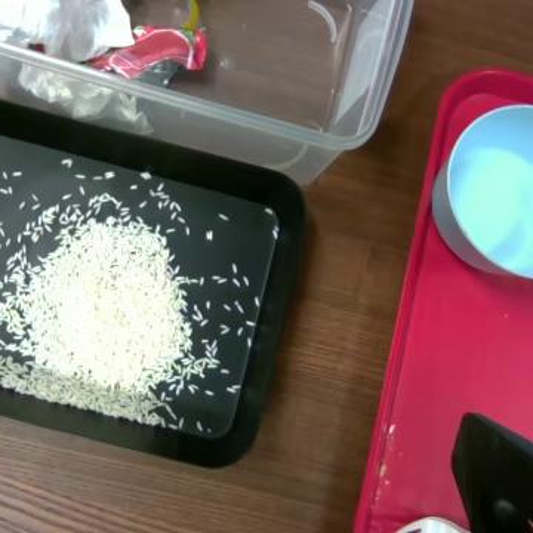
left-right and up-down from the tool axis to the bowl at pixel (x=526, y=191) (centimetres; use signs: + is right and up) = (22.7, -3.5)
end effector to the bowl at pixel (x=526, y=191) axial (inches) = 11.0
